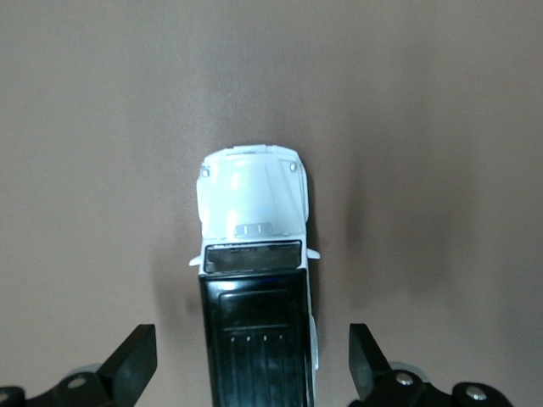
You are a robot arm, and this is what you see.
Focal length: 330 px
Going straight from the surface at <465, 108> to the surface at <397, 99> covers 4 centimeters.
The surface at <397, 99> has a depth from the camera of 17 centimeters.
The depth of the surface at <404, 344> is 19 centimeters.
